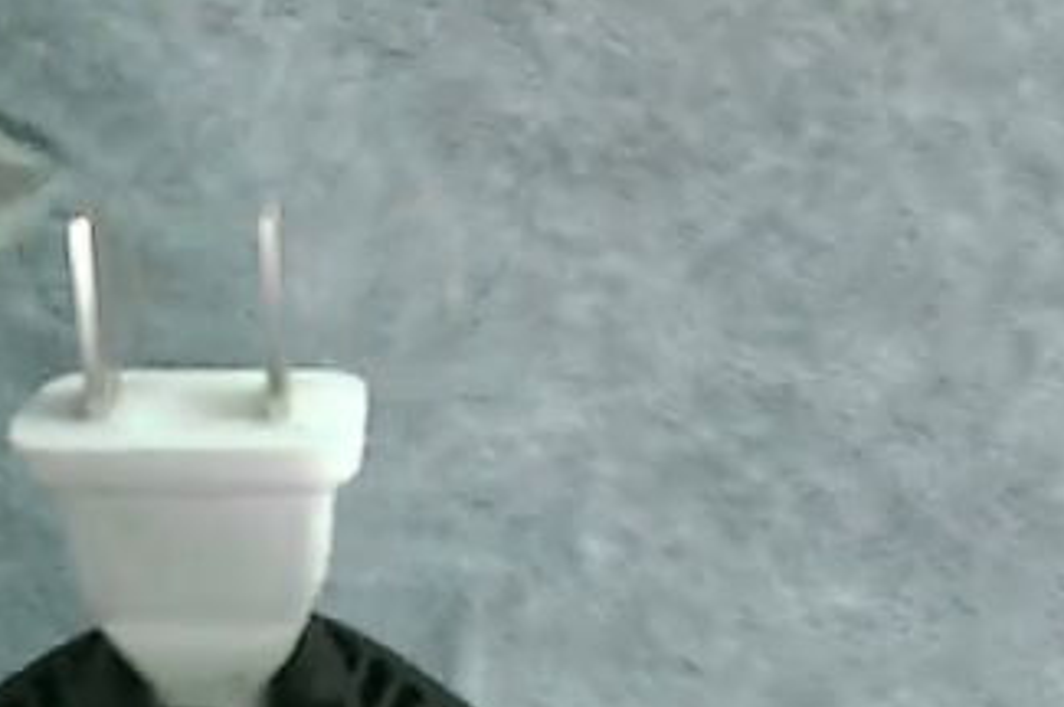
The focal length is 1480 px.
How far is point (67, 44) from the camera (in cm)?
24.6
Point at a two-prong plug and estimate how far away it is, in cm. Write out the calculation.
Location: (184, 469)
Edges: (47, 490), (329, 561)
Apparent size = sqrt((329 - 47)^2 + (561 - 490)^2) = 291 px
Actual size: about 2.3 cm
Depth = focal length * actual size / apparent size = 1480 * 2.3 / 291 = 11.7 cm
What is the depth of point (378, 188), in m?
0.245
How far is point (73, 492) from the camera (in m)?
0.118
